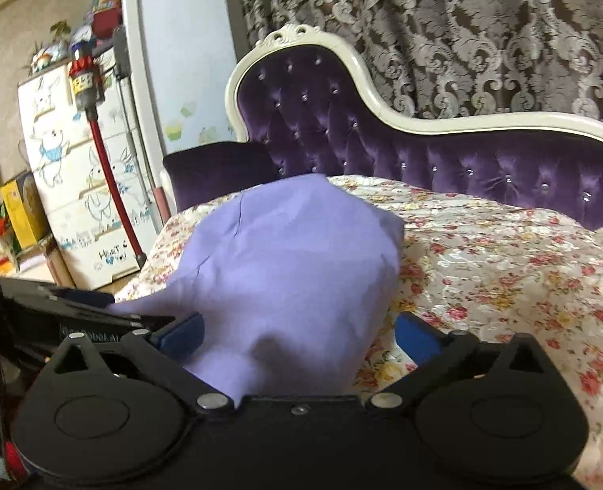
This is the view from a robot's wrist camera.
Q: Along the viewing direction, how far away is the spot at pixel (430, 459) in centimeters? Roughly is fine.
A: 4
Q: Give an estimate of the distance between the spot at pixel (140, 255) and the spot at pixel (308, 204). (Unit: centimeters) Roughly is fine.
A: 100
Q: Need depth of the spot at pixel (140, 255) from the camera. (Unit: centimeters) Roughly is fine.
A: 105
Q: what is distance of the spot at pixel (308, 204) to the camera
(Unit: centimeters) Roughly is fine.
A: 29
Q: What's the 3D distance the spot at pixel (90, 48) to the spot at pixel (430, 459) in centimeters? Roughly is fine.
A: 129
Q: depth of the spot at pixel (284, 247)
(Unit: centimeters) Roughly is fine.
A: 27
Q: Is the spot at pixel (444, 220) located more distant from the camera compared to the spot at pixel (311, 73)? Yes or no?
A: No.
